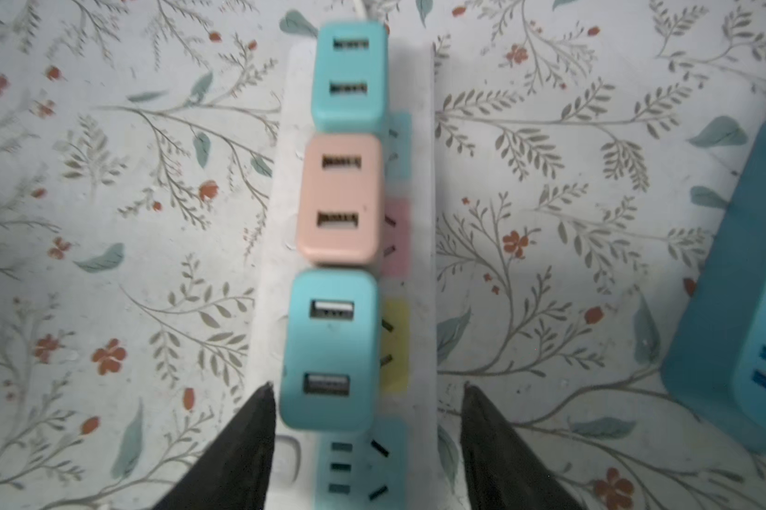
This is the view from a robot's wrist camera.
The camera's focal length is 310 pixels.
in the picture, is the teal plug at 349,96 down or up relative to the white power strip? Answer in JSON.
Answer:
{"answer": "up"}
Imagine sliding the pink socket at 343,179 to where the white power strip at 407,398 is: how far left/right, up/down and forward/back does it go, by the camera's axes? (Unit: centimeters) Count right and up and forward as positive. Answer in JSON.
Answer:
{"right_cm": 2.3, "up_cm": -7.6, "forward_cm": 2.4}
